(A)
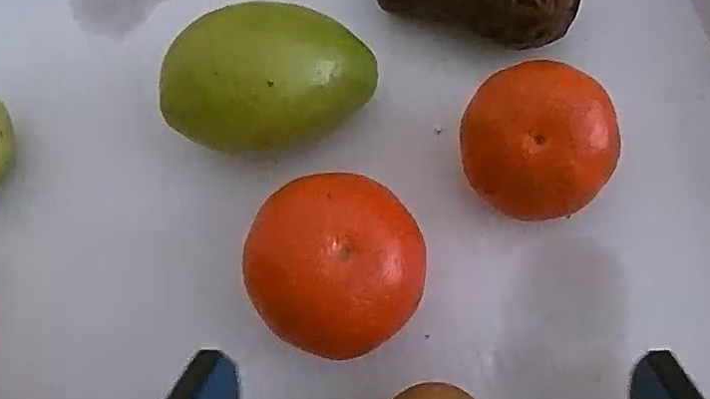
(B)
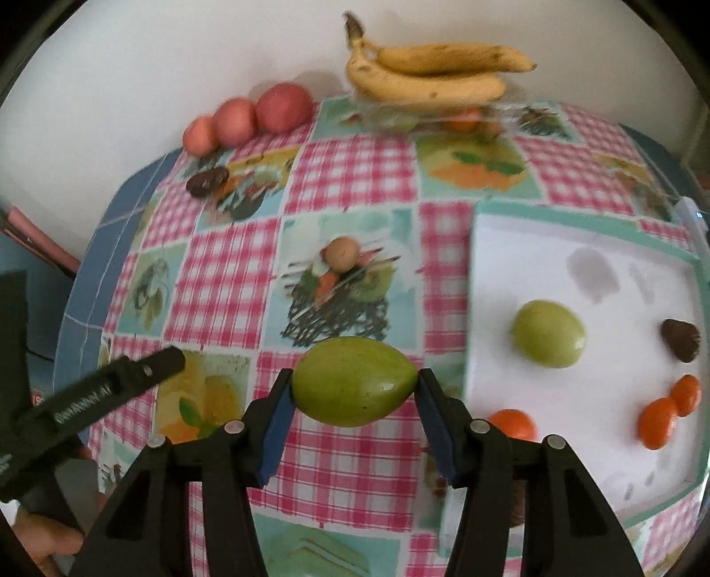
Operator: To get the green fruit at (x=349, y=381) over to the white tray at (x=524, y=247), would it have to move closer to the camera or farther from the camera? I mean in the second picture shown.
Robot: Farther.
